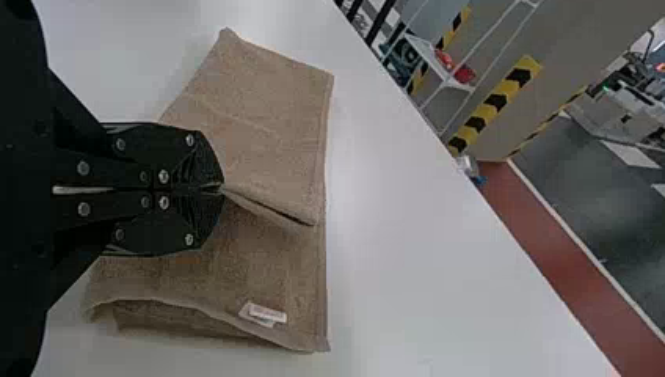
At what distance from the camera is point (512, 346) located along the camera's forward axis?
1.176ft

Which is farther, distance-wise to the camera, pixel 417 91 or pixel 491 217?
pixel 417 91

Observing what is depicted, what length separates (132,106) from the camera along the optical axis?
0.338 metres

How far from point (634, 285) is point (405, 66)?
2.377 m

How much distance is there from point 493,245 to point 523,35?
2060 mm

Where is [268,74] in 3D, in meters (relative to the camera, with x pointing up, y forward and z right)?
(0.148, 0.448, -0.090)

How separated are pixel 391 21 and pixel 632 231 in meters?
3.275

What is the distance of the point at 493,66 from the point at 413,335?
7.437ft

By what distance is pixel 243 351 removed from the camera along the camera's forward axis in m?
0.237

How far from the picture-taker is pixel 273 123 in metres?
0.384

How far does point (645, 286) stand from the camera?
2.548m

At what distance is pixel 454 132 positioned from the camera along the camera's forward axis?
2.422 meters

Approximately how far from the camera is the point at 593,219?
119.34 inches

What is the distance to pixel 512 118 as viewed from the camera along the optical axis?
2.392 metres

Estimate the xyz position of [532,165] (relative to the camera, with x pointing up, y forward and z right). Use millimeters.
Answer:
(204, 3243, 1866)

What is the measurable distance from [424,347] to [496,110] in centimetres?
223.8

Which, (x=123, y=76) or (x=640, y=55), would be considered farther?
(x=640, y=55)

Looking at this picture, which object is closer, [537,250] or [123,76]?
[123,76]

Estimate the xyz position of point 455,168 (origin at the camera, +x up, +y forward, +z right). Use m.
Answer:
(0.030, 0.567, 0.197)

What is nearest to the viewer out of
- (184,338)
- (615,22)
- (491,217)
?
(184,338)

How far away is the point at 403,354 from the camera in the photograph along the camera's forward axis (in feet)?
0.965

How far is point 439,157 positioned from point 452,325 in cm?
30.0

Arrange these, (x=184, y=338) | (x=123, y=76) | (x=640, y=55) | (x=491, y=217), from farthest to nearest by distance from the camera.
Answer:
1. (x=640, y=55)
2. (x=491, y=217)
3. (x=123, y=76)
4. (x=184, y=338)
